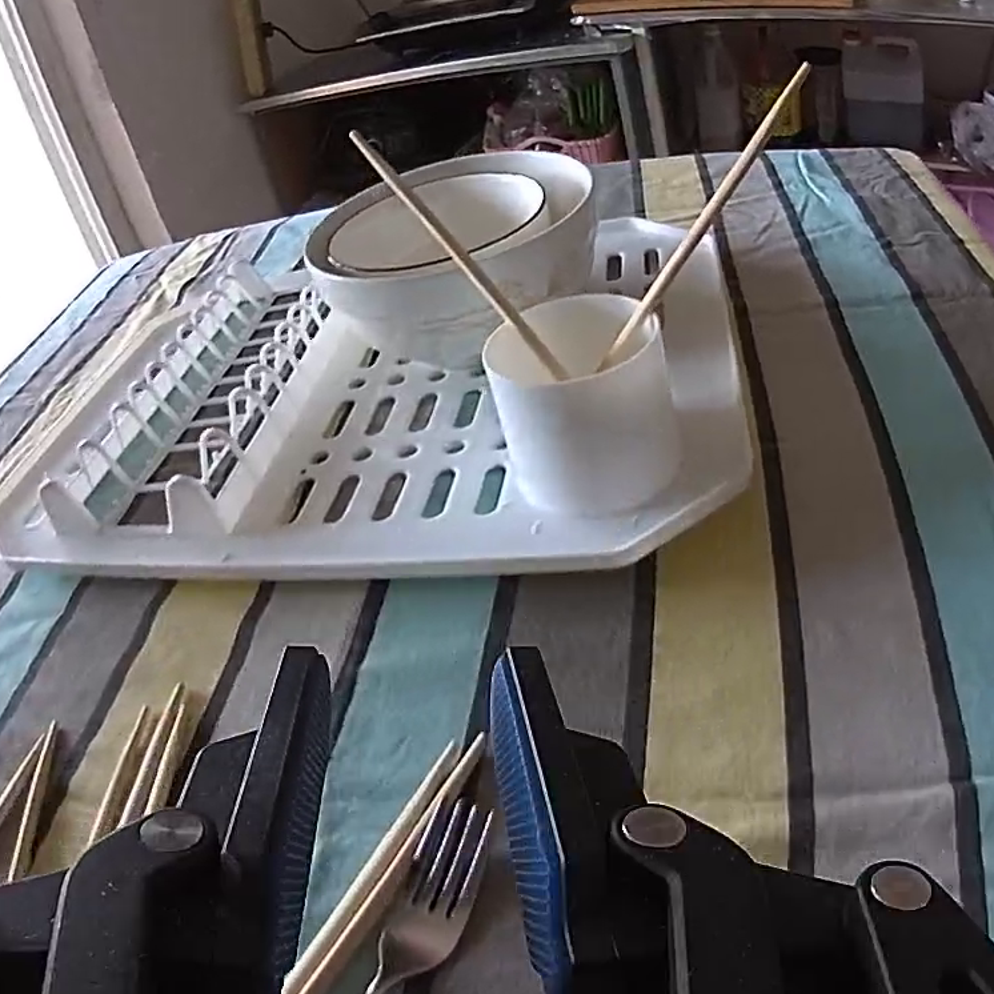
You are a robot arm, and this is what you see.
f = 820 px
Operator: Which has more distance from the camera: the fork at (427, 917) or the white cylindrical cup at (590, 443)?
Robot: the white cylindrical cup
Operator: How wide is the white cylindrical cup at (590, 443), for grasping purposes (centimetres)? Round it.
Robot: approximately 6 cm
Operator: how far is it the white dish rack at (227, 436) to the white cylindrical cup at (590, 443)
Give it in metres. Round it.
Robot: approximately 0.20 m
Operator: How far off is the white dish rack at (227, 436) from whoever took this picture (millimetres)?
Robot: approximately 403 mm
